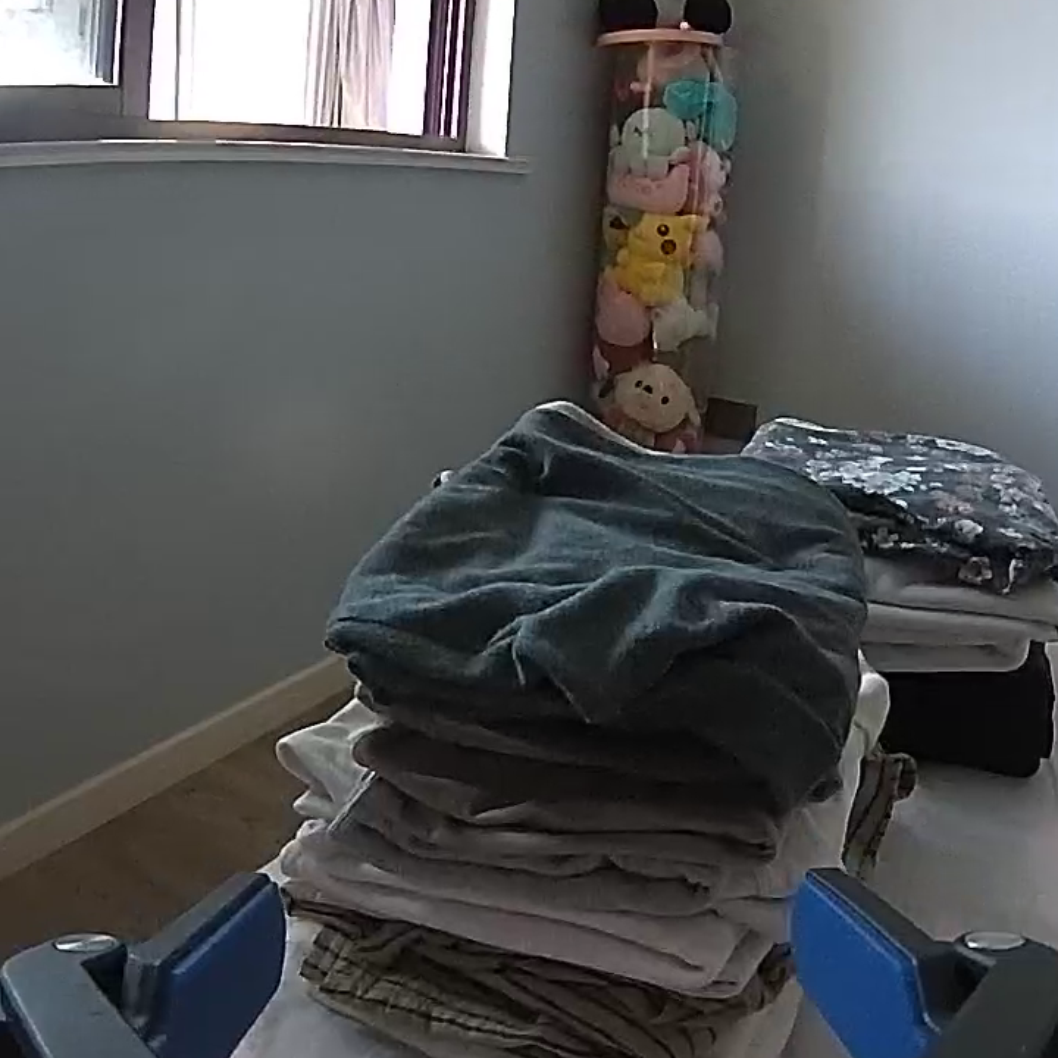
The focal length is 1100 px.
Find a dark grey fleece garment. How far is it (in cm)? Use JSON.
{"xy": [557, 594], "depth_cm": 41.7}
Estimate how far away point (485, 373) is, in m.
2.01
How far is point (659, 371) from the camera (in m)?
2.23
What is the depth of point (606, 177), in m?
2.18
